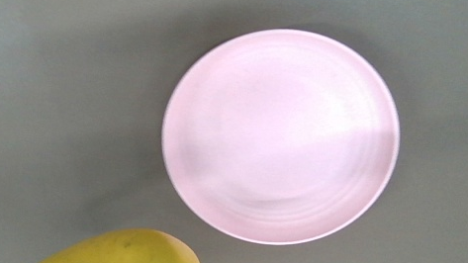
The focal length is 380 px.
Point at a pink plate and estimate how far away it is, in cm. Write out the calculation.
Position in the image: (280, 122)
Edges: (162, 136), (398, 136)
Size in the image = 398 - 162 = 236 px
True size ≈ 19.9 cm
Depth = focal length * true size / size in the image = 380 * 19.9 / 236 = 32.0 cm
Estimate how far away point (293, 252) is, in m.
0.399
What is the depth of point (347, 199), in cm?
34.4
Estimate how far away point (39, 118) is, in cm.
38.3
